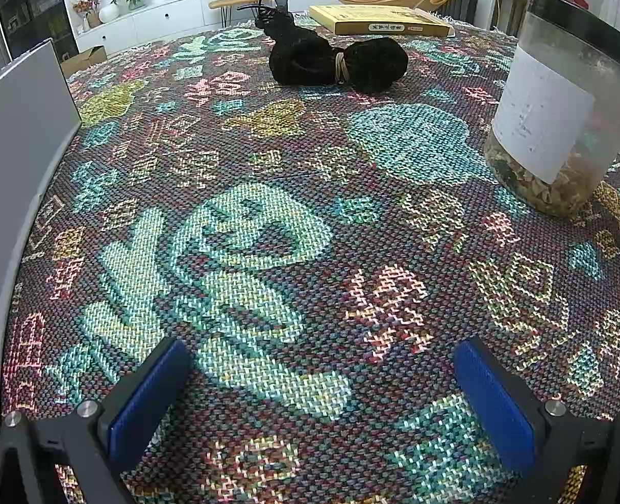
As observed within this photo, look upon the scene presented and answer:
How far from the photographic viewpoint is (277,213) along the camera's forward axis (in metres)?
0.143

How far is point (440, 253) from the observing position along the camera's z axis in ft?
0.420

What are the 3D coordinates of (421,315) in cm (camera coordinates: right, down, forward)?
(4.2, 2.4, 11.2)

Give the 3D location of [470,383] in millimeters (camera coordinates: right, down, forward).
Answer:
(52, 43, 87)

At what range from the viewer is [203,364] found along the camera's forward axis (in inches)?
4.02

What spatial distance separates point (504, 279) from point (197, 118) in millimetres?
214

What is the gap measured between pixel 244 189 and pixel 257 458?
0.120m

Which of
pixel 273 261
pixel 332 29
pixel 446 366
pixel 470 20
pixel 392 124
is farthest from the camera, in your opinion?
pixel 470 20

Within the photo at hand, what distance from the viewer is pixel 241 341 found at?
108 mm

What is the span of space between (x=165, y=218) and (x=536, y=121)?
0.191m

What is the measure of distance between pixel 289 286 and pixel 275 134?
0.340 ft

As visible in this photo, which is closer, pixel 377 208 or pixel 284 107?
pixel 377 208

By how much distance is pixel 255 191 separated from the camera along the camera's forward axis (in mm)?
152

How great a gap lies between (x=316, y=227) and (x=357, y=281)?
0.102 feet

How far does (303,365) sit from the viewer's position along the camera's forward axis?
0.102m

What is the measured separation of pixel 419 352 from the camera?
0.103 m

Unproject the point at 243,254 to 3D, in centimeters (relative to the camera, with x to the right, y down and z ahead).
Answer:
(-2.8, 0.1, 13.0)

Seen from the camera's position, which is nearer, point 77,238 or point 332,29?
point 77,238

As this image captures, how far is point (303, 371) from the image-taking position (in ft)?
0.332

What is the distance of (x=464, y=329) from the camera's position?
0.351 feet

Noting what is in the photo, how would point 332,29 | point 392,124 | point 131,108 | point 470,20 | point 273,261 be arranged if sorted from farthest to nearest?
point 470,20
point 332,29
point 131,108
point 392,124
point 273,261

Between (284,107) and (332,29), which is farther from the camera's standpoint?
(332,29)

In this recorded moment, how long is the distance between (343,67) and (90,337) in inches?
9.15
